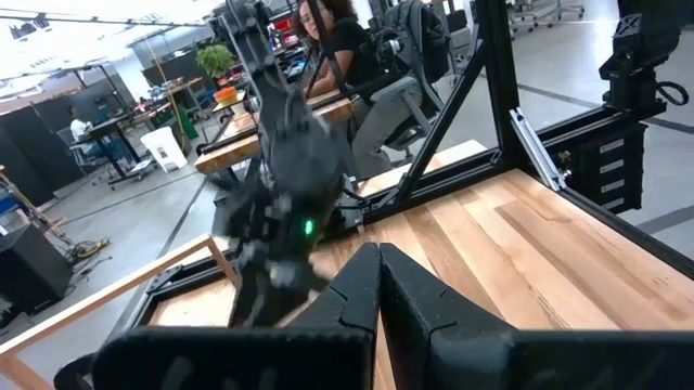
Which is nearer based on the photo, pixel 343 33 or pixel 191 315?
pixel 191 315

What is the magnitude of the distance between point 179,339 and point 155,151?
19.089 feet

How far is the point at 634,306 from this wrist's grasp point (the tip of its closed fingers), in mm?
385

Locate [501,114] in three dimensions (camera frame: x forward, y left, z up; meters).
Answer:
(0.603, -0.262, 0.144)

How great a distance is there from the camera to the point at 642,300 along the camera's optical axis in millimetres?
356

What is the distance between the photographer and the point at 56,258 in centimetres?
311.3

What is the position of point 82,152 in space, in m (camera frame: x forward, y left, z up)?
(5.196, 3.981, 0.687)

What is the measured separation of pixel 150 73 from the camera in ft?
16.17

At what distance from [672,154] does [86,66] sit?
615.5 cm

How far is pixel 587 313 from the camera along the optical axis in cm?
36.6

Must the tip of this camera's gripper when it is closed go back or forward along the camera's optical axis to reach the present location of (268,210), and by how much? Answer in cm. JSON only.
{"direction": "forward", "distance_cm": 23.5}

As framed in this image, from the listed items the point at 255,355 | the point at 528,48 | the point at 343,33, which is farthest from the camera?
the point at 528,48

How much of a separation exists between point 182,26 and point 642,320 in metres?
5.78

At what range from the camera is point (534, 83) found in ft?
10.88

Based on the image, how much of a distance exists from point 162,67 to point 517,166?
554.9 centimetres

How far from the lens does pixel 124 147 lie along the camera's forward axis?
5.37 m

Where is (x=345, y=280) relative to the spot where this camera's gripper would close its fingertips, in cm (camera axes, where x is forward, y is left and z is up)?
(-3.2, 1.1, 0.1)

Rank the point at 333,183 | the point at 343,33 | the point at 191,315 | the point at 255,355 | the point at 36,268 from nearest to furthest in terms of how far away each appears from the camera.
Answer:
1. the point at 255,355
2. the point at 333,183
3. the point at 191,315
4. the point at 343,33
5. the point at 36,268

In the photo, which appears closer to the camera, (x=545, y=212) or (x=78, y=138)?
(x=545, y=212)

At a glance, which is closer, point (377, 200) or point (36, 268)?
point (377, 200)

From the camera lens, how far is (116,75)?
4.82 metres

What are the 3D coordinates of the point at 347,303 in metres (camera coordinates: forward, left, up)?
(0.067, 0.000, -0.020)

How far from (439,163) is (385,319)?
0.69 metres

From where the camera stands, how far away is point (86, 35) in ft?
14.88

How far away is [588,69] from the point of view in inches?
122.83

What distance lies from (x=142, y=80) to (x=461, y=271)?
5.69 m

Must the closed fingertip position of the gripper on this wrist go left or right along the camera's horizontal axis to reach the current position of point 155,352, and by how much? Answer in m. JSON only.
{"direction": "left", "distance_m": 0.029}
